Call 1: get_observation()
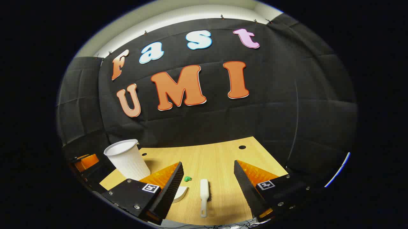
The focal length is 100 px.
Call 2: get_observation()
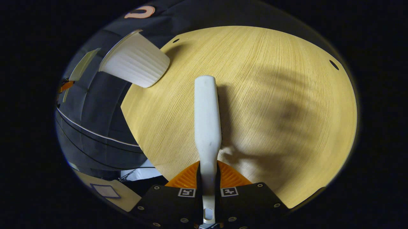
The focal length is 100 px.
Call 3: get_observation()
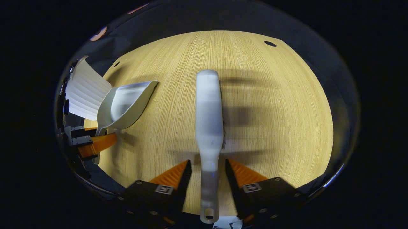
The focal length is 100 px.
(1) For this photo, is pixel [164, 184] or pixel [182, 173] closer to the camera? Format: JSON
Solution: {"value": "pixel [164, 184]"}
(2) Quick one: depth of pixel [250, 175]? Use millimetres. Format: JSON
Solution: {"value_mm": 84}
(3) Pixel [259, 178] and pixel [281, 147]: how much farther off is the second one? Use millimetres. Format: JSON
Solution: {"value_mm": 78}
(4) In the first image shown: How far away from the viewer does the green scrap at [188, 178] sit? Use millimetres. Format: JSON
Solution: {"value_mm": 431}
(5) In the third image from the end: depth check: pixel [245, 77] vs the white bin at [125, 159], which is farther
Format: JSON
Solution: {"value": "pixel [245, 77]"}
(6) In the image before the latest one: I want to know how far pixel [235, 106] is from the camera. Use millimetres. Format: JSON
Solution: {"value_mm": 165}
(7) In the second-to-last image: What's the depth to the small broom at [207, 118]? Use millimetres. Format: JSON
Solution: {"value_mm": 114}
